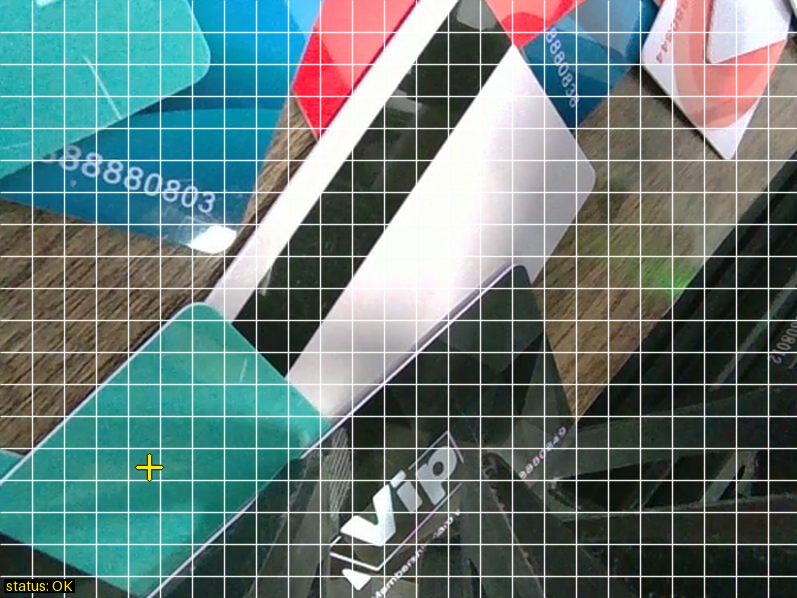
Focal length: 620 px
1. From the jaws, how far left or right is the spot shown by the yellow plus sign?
About 3.2 cm to the left.
